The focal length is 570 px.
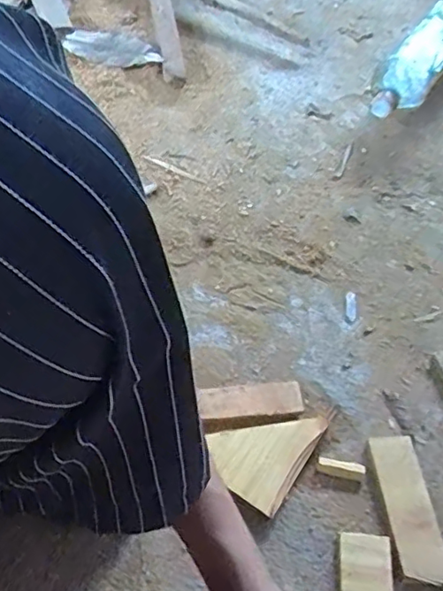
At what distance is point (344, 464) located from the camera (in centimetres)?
53.9

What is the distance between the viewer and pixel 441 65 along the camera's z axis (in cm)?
85.8

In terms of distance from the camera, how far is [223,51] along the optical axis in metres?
0.926

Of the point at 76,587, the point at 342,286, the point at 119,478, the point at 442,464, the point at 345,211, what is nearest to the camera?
the point at 119,478

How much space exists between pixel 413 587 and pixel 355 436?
0.430 ft

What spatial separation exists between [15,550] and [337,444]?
1.008 ft

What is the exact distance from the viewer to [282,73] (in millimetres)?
882

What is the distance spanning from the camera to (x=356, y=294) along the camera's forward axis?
0.650 m

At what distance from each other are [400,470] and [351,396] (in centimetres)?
8.1

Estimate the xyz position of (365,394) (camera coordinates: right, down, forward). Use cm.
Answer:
(14.4, 9.9, 58.6)

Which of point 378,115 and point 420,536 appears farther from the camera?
point 378,115

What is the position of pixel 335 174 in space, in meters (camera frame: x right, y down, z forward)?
(0.150, -0.159, 0.764)

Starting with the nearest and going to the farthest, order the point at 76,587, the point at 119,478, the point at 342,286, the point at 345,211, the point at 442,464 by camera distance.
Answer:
the point at 119,478
the point at 76,587
the point at 442,464
the point at 342,286
the point at 345,211

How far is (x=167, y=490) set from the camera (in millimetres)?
258

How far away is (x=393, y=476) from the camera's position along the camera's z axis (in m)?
0.530

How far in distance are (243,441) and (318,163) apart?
411 mm

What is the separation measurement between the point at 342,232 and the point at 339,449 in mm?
277

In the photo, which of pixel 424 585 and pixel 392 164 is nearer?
pixel 424 585

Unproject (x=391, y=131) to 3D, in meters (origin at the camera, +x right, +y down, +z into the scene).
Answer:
(0.240, -0.233, 0.827)

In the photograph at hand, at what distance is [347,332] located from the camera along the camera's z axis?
2.056ft

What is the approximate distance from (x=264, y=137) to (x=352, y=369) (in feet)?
1.235

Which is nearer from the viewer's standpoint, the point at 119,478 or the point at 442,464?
the point at 119,478

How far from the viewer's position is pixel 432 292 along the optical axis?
66.4 cm
